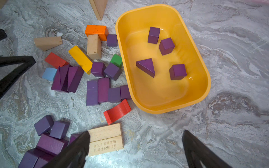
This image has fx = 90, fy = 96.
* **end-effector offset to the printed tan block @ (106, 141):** left by 0.064 metres, down by 0.113 metres, forward by 0.069 metres
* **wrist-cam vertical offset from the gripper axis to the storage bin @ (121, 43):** up by 0.065 metres
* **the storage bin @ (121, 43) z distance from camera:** 0.218 metres
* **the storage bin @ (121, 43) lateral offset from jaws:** left by 0.033 metres
